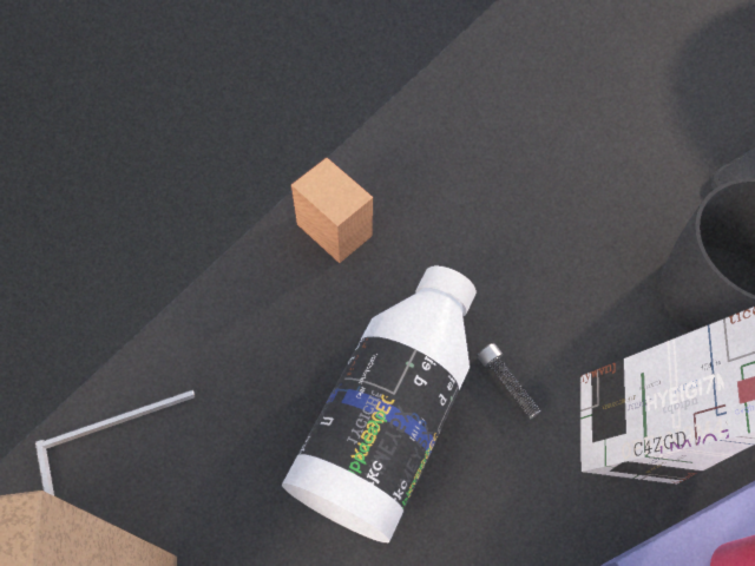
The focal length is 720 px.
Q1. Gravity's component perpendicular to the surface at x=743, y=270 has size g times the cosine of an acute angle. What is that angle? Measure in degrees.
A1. 0

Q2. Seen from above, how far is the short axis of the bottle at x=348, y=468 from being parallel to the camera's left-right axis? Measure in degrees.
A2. 24

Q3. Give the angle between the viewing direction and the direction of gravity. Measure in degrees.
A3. 27

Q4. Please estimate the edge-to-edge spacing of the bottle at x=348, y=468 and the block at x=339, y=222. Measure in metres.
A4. 0.05

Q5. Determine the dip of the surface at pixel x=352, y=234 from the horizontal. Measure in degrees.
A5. 90

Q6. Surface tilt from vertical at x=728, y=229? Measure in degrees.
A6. 7

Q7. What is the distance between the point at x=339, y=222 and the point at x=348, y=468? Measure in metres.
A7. 0.14

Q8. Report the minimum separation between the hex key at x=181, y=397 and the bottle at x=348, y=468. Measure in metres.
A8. 0.07

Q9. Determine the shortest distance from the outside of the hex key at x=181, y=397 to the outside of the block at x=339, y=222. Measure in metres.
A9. 0.11

